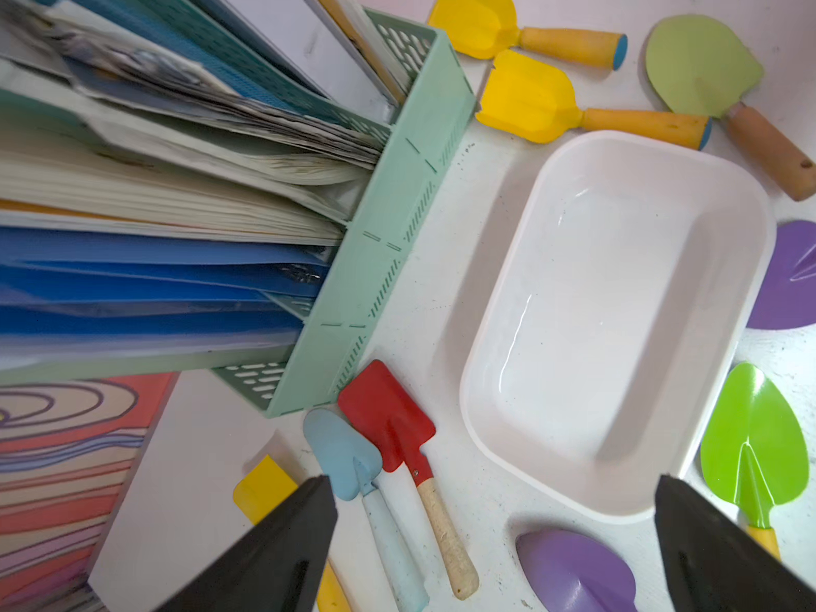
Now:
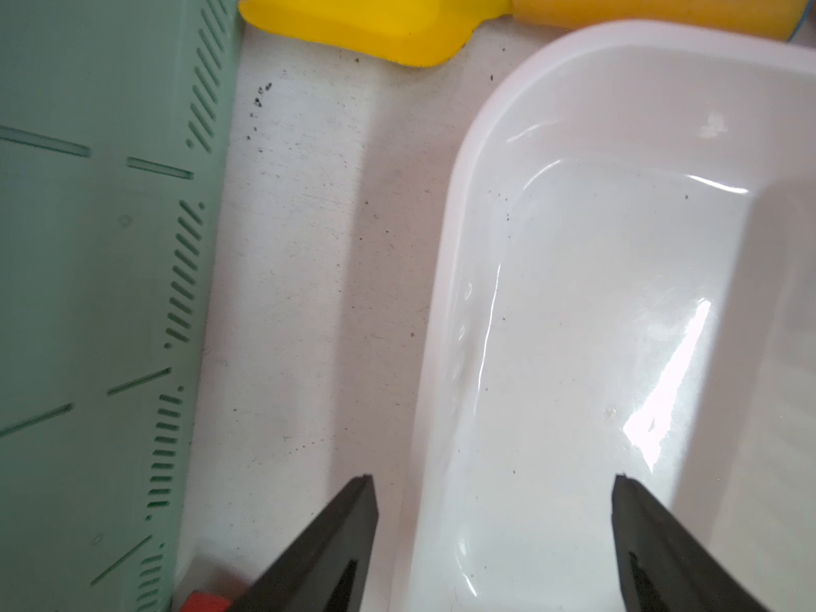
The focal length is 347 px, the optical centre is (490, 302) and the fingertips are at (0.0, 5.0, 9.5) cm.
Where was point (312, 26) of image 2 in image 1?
[498, 123]
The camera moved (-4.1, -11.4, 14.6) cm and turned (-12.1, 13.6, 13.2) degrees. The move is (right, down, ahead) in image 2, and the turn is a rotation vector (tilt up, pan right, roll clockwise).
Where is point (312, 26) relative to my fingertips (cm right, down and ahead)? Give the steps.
Same point in image 1: (498, 123)
Lens distortion: small, but non-square pixels can throw off triangulation
Depth by eye ≈ 14.1 cm
Right of the camera ≈ -7.3 cm
Down from the camera ≈ -10.5 cm
From the fingertips = (right, down, depth) - fingertips = (-7.3, -10.5, 14.1) - (0.0, 5.0, 9.5) = (-7.3, -15.5, 4.6) cm
If I closed now, would that point be between the fingertips? no
